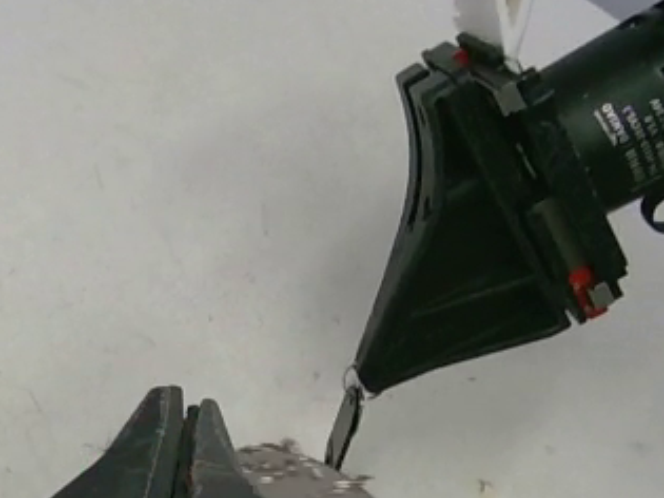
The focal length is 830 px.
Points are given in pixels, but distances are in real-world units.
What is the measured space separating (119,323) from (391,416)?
0.496 ft

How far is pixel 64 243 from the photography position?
1.467 feet

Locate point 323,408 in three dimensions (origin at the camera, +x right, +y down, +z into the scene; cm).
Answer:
(-0.5, 8.3, 43.1)

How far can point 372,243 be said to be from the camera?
1.666 ft

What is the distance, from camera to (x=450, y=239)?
0.990 feet

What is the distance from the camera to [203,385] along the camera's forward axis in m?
0.419

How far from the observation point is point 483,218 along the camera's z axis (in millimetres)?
296

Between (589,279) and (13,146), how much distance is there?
13.23 inches

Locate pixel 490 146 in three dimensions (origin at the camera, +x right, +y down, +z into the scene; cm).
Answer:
(5.0, -3.3, 28.2)

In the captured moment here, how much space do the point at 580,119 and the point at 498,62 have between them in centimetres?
3.1

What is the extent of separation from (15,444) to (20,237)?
12.3cm

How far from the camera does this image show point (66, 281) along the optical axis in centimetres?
43.3

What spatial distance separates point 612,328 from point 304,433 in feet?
0.691

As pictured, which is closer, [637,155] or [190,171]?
[637,155]

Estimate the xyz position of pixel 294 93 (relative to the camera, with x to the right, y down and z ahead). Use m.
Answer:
(-0.027, -0.103, 0.569)

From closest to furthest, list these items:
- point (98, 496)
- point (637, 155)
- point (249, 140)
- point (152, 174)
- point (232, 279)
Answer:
point (98, 496) → point (637, 155) → point (232, 279) → point (152, 174) → point (249, 140)

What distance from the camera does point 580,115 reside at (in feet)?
0.909

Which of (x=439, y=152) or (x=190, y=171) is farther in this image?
(x=190, y=171)

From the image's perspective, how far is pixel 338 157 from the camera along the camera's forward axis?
0.544 m

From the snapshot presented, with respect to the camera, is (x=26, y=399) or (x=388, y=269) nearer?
(x=388, y=269)

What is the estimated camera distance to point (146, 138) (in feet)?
1.669

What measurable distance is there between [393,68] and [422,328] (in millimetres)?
331

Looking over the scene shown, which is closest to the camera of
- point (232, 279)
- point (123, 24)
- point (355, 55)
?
point (232, 279)
